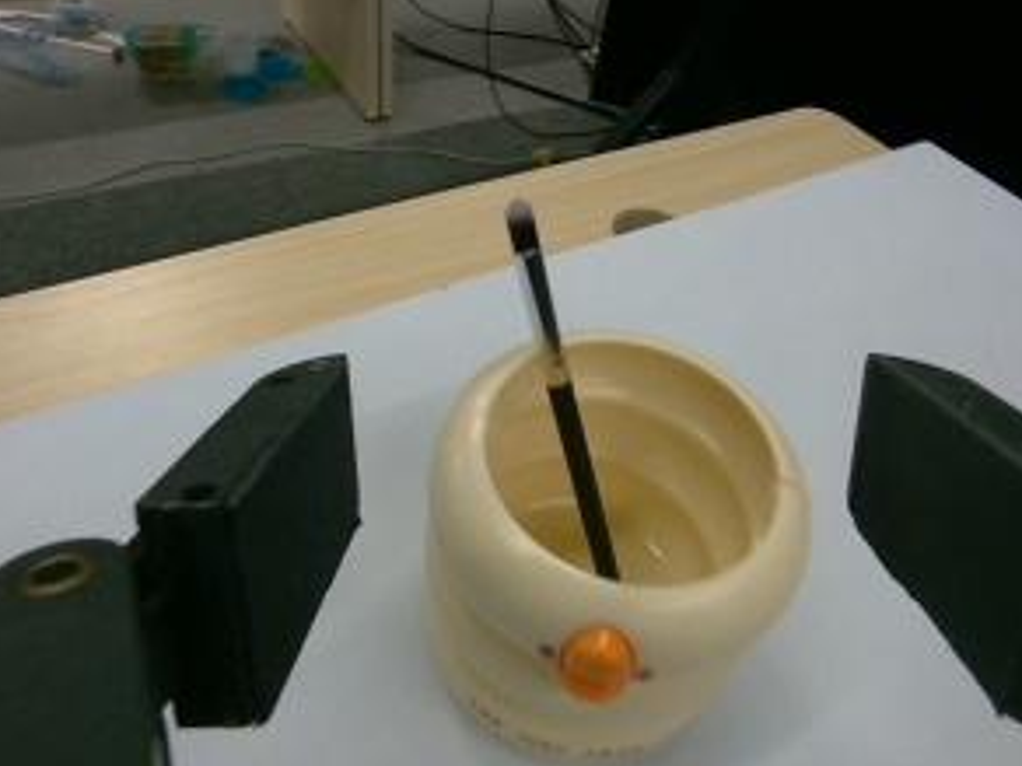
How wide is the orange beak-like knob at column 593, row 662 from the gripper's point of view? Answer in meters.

0.017m.

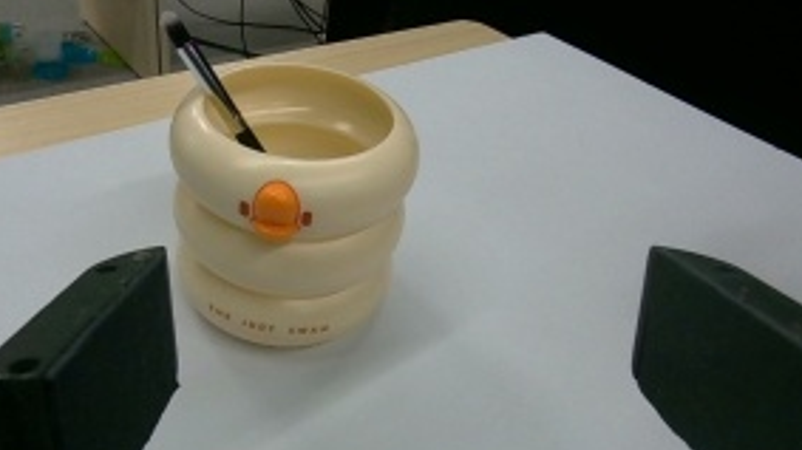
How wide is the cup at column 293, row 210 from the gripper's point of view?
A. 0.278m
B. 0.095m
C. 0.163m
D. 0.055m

B. 0.095m

